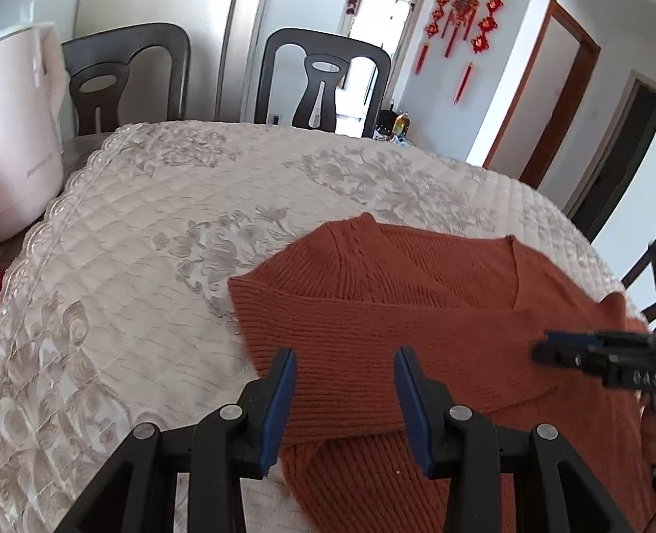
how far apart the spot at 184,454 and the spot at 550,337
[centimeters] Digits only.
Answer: 21.3
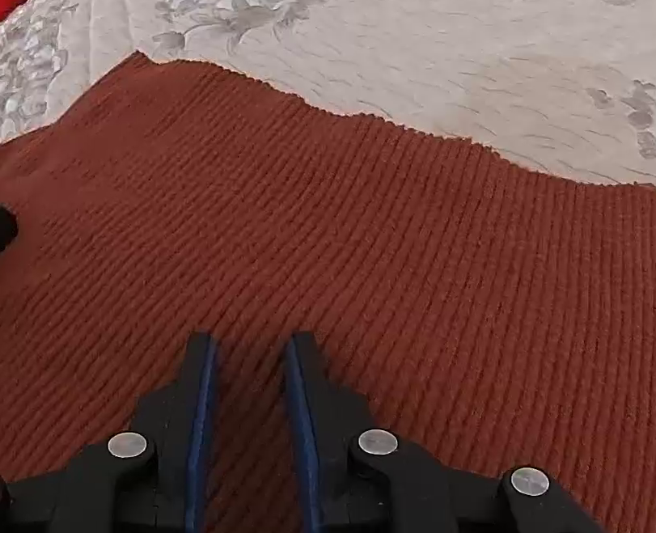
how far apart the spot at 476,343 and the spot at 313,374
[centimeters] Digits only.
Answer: 4.8
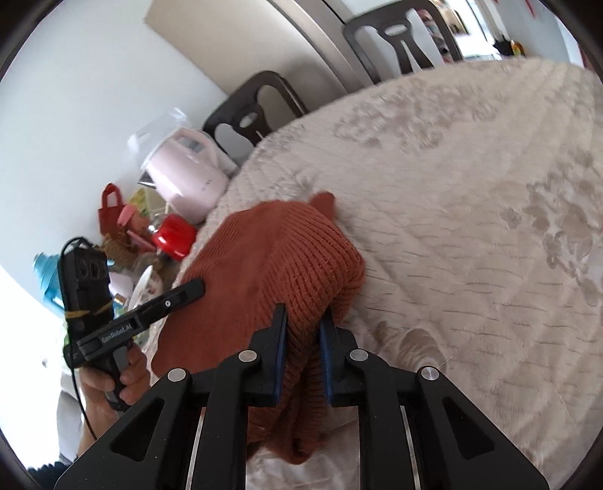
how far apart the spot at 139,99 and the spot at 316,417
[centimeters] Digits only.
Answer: 112.5
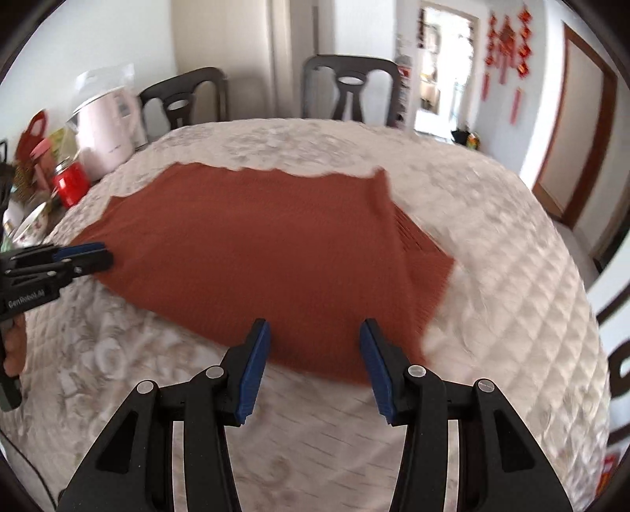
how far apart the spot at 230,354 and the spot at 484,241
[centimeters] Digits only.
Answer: 22.7
